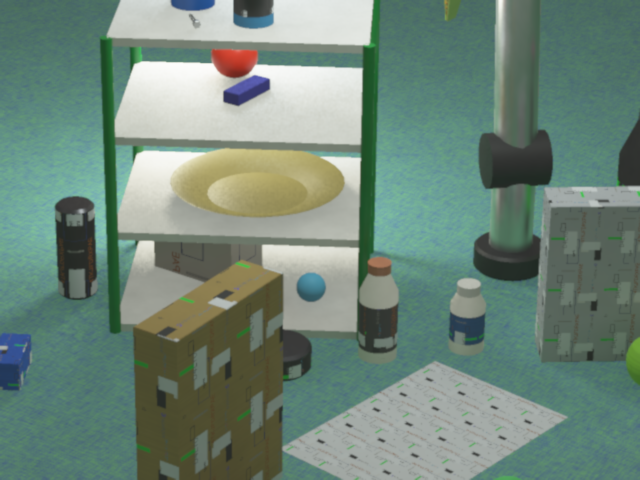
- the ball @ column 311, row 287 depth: 2.91 m
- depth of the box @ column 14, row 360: 2.73 m
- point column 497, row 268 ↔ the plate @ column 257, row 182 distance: 0.36 m
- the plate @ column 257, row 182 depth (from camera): 2.96 m
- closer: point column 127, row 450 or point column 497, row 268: point column 127, row 450
